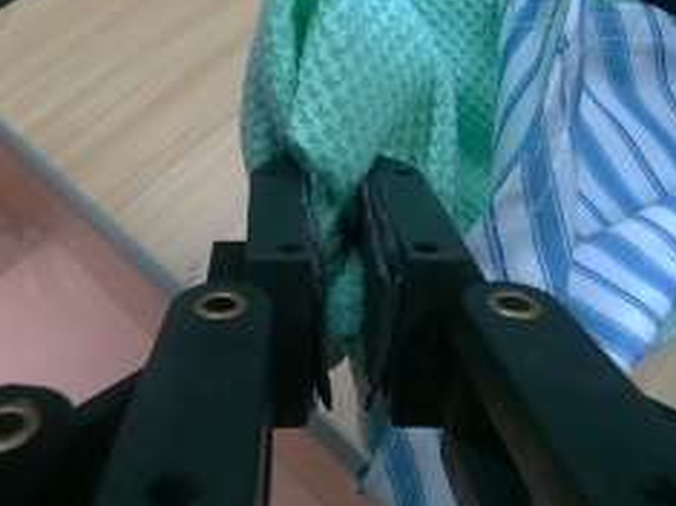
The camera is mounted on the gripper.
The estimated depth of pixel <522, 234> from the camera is 10.8 centimeters.
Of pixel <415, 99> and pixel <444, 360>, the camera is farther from pixel <415, 99>.
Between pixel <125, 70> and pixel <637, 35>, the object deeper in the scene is pixel <125, 70>.
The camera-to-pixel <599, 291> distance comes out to 10.9 centimeters.
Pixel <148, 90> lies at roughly 35.3 centimeters from the camera.
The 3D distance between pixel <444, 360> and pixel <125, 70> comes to 33.7 centimeters.
